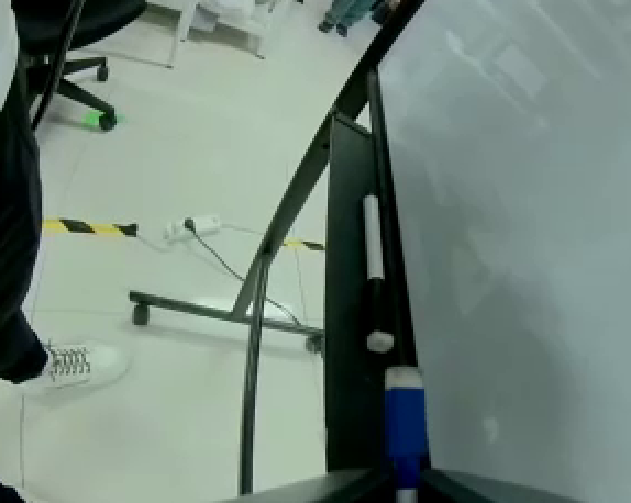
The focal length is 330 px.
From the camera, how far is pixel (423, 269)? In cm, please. 17.1 cm.
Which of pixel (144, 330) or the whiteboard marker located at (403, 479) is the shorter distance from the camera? The whiteboard marker located at (403, 479).
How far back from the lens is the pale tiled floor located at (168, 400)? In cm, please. 85.5 cm.
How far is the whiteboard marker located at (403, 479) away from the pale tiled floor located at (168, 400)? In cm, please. 93.4 cm.
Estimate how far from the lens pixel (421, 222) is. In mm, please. 188 mm.
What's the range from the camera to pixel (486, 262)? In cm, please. 12.9 cm.
